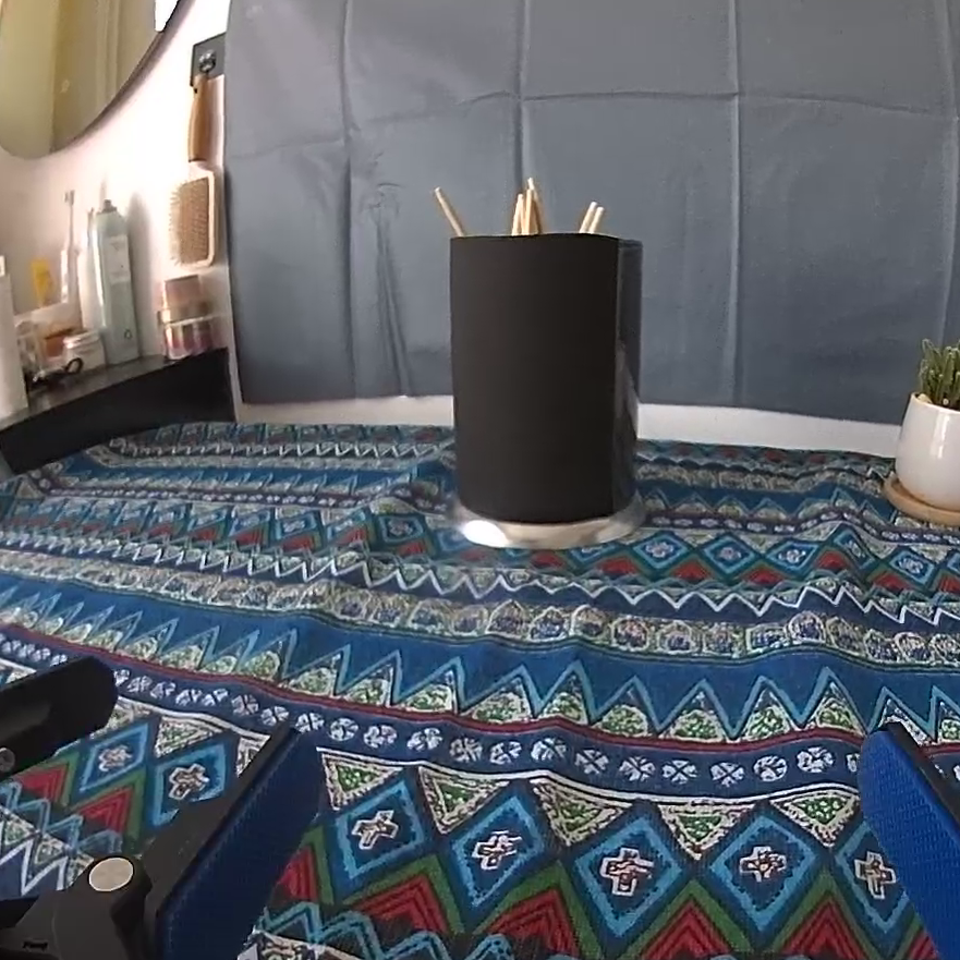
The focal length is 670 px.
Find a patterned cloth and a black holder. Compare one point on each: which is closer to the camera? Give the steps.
Patterned cloth: at (591, 937), depth: about 14.6 cm
Black holder: at (542, 313), depth: about 31.4 cm
Compare the depths: 14.6 < 31.4
Closer: patterned cloth
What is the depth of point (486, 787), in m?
0.196
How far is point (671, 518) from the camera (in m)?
0.398
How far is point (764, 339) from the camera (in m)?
0.589
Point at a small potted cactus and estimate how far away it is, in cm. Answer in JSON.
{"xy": [954, 426], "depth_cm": 37.4}
